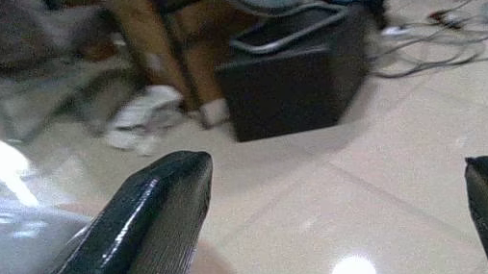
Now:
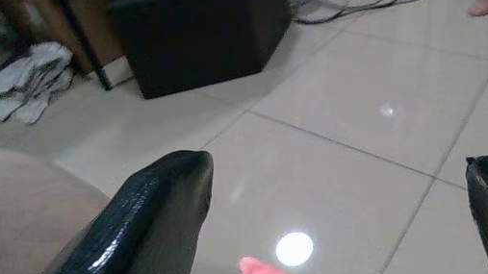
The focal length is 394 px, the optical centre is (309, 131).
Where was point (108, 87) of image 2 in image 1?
[207, 127]
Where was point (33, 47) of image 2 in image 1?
[151, 88]
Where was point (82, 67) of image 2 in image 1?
[188, 107]
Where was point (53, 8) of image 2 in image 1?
[172, 60]
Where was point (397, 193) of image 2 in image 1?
[455, 261]
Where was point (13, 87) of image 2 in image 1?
[137, 124]
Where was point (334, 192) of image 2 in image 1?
[397, 252]
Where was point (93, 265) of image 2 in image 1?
on the gripper
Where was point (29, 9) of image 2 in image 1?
[152, 57]
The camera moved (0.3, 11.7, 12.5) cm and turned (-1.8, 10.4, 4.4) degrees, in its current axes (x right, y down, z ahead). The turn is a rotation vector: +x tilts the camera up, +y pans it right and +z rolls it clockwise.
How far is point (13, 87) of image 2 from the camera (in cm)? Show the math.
Same point in image 1: (137, 124)
Lens distortion: small
With the camera's turn undone = (137, 124) rotated by (1.8, -10.4, -4.4) degrees = (43, 128)
Shift in y = 128 - 87 = 41 px
Pixels from centre = 128 - 131 = -3 px
Depth = (focal length · move down - pixels from centre · move ahead) / shift = (394 · 11.7 - (-3) · 12.5) / 41 = (4609.8 - (-37.5)) / 41 = 4647.3 / 41 = 113.3 cm
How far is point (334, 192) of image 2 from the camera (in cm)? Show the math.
Same point in image 1: (397, 252)
Lens distortion: small
With the camera's turn undone = (397, 252) rotated by (1.8, -10.4, -4.4) degrees = (332, 232)
Shift in y = 232 - 192 = 40 px
Pixels from centre = 232 - 131 = 101 px
Depth = (focal length · move down - pixels from centre · move ahead) / shift = (394 · 11.7 - 101 · 12.5) / 40 = (4609.8 - 1262.5) / 40 = 3347.3 / 40 = 83.7 cm
